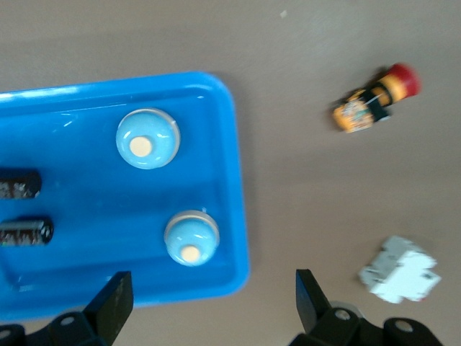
1. Give me the side offset to the electrolytic capacitor at <21, 232>, measured from the fingertips.
left: 221 mm
2. From the tips of the fingers, how far forward along the approach axis is the electrolytic capacitor at <21, 232>?
around 142 mm
